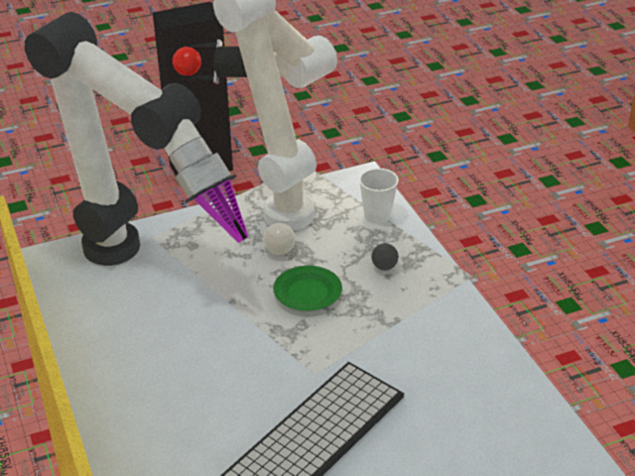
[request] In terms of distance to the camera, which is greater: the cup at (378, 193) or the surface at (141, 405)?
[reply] The cup at (378, 193).
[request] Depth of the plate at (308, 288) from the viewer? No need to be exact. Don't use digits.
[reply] Two hundred twenty-five centimetres.
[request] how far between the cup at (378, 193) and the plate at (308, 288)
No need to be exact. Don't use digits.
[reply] Twenty-seven centimetres.
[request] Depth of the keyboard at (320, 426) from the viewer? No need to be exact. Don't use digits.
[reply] One hundred ninety-four centimetres.
